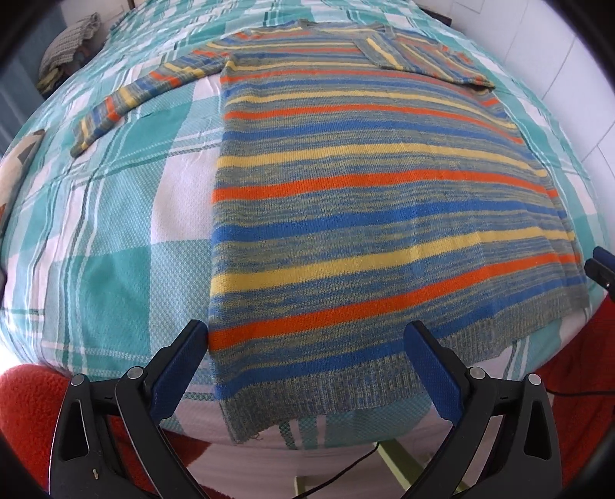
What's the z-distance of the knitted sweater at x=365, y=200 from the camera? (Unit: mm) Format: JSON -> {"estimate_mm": 139}
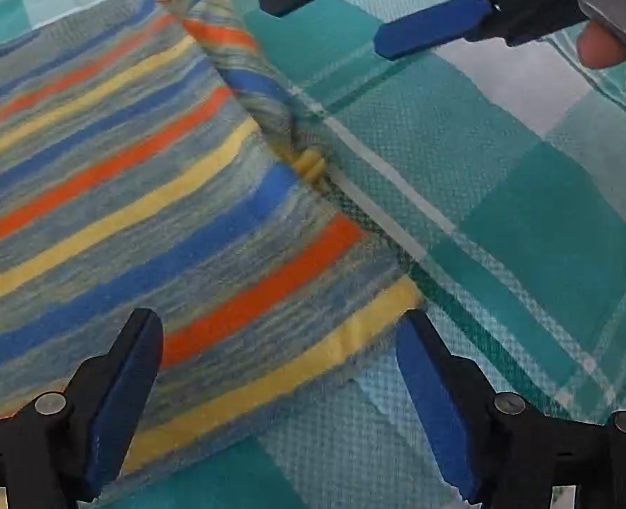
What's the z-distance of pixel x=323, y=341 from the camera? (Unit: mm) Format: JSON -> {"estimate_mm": 137}
